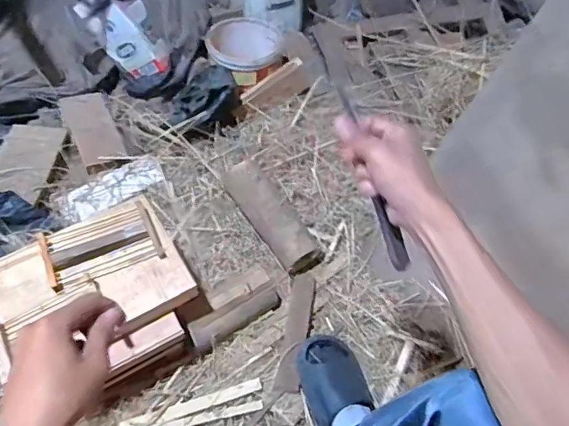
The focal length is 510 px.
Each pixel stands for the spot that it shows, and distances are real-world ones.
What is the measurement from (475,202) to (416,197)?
19.20 inches

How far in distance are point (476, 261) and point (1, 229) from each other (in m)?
0.90

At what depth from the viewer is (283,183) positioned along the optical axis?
1063 millimetres

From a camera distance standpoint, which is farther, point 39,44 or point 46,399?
point 39,44

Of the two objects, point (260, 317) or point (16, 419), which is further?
point (260, 317)

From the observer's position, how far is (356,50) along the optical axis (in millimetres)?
1324

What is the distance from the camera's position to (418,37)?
1316 millimetres

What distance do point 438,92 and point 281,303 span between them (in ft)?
2.14

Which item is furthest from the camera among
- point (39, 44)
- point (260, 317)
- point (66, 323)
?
point (39, 44)

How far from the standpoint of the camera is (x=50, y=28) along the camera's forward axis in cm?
118.2

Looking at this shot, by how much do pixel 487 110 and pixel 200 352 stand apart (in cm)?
62.4

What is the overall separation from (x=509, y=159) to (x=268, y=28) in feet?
2.21

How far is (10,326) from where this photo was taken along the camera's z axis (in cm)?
70.6

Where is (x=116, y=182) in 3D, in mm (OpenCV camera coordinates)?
(-360, -64, 1080)

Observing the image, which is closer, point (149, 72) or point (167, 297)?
point (167, 297)

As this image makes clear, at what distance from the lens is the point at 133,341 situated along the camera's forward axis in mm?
755

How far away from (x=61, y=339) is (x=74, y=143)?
834mm

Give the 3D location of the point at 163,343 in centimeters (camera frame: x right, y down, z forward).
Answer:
(-18.5, 19.8, 76.9)

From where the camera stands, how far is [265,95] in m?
1.17

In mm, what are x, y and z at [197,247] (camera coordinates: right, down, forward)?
(-173, 69, 1005)

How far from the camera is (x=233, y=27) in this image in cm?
124.8

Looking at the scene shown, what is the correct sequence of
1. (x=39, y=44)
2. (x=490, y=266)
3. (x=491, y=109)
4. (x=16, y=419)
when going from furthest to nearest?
(x=39, y=44) → (x=491, y=109) → (x=490, y=266) → (x=16, y=419)

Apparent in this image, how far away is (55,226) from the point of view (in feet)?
3.25
